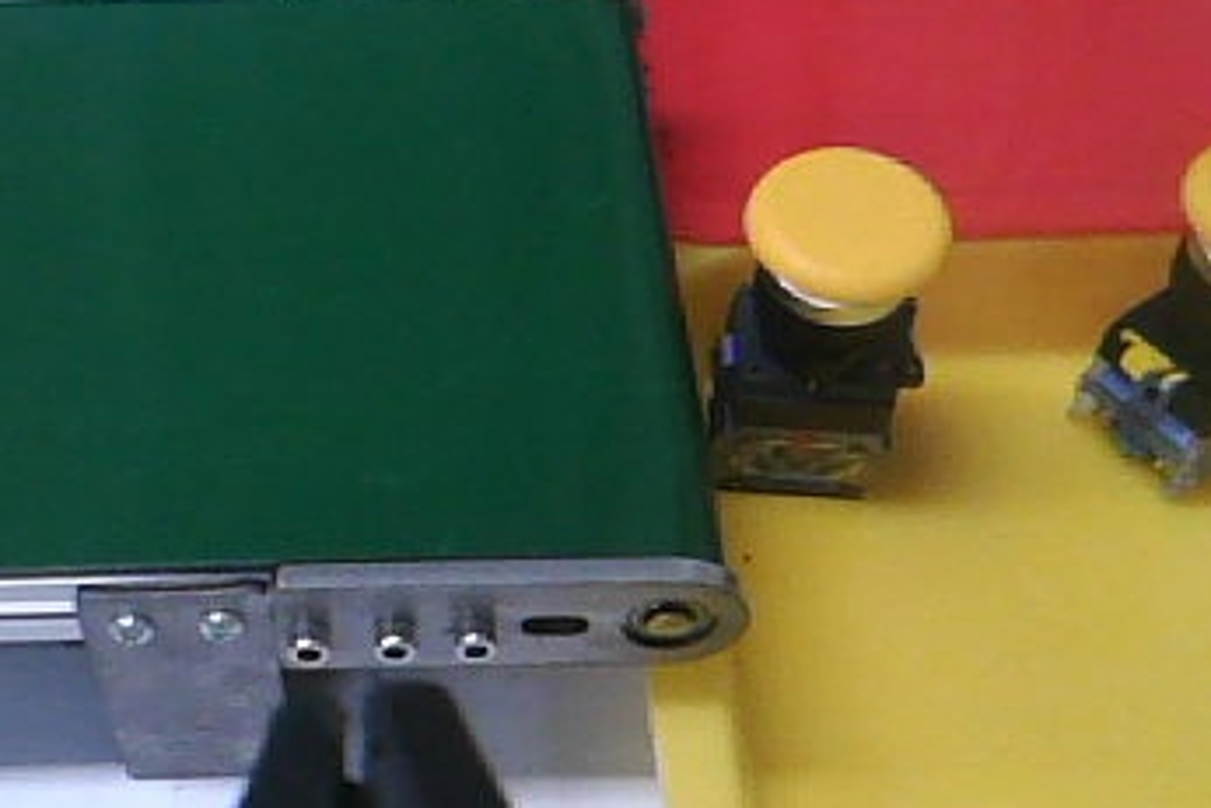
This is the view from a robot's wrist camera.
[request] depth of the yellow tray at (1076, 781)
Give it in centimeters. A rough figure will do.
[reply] Roughly 33 centimeters.
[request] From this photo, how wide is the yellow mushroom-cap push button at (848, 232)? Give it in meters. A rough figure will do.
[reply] Roughly 0.04 meters.
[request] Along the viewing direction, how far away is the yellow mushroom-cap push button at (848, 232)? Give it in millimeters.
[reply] Roughly 324 millimeters.
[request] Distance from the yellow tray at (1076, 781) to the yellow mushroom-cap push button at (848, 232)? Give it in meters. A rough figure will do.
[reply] Roughly 0.12 meters.
